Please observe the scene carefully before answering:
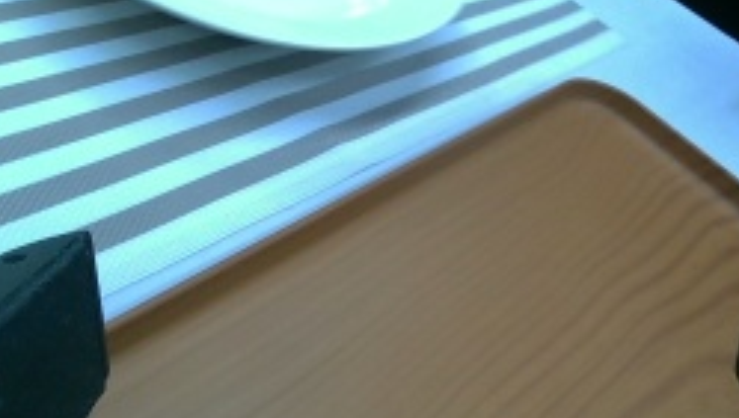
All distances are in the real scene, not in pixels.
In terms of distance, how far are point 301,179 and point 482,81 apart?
13.7 centimetres

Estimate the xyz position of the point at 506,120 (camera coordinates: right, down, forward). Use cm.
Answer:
(6.2, -4.0, 29.9)

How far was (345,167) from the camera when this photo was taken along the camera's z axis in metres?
0.260

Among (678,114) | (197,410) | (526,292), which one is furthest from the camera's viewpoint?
(678,114)

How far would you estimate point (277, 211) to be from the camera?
232 millimetres

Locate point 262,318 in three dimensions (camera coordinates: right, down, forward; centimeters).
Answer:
(-3.3, 3.4, 19.5)

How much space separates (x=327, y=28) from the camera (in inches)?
10.57

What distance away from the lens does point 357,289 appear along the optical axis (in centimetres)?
21.5

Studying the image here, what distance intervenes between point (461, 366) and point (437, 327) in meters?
0.015

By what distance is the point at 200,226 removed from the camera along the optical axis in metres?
0.216

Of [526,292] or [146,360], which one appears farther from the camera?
[526,292]

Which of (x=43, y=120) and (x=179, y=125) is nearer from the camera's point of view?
(x=43, y=120)

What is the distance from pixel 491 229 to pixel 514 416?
8.0 centimetres

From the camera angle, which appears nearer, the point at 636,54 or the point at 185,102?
the point at 185,102

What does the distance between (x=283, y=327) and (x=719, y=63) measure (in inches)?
15.94

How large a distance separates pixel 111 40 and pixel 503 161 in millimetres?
174

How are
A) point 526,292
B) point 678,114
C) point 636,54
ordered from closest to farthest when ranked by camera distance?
point 526,292 < point 678,114 < point 636,54

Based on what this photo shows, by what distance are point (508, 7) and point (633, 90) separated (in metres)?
0.092

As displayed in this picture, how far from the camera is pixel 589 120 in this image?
341mm

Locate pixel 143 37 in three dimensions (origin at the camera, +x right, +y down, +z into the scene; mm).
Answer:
(-95, -72, 271)

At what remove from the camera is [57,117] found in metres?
0.226

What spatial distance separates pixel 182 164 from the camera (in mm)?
232

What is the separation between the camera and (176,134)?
0.789 ft
